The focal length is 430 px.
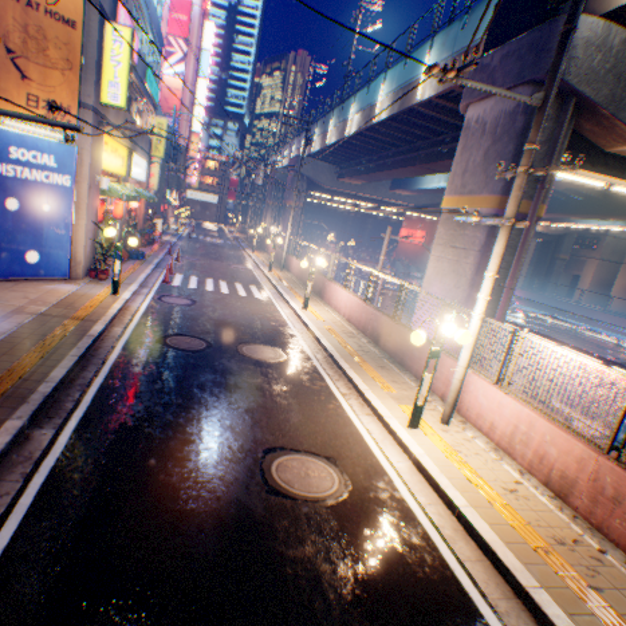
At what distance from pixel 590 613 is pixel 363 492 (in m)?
2.82

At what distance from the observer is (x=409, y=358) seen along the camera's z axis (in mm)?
12170

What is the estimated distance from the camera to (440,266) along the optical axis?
1458 cm

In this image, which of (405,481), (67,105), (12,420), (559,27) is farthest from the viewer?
(67,105)

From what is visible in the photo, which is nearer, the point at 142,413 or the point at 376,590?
the point at 376,590

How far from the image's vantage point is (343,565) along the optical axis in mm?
4877

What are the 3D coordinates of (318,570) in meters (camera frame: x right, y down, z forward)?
(0.05, 2.90, 4.70)

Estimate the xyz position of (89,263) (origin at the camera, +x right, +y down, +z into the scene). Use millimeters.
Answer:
(-8473, -1849, 15610)

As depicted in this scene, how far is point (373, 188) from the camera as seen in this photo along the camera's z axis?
43475 mm

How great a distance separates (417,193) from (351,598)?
133 feet

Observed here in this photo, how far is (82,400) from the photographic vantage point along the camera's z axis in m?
7.15

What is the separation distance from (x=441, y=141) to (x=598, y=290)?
156 feet

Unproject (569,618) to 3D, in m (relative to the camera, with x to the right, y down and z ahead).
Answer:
(2.69, 3.25, 4.64)

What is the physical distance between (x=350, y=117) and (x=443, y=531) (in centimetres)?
2791

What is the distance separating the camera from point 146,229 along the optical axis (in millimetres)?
27538

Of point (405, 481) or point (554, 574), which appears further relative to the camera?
point (405, 481)

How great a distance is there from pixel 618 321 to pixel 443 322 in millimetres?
28041

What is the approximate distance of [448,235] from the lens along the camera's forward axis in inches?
568

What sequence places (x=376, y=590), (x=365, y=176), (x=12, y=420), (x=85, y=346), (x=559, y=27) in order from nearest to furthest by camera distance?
(x=376, y=590)
(x=12, y=420)
(x=85, y=346)
(x=559, y=27)
(x=365, y=176)

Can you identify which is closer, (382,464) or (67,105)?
(382,464)

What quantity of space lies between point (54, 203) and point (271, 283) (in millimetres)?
12343

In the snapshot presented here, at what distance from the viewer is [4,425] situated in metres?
5.58

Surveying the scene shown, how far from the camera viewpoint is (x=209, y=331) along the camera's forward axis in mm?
12779
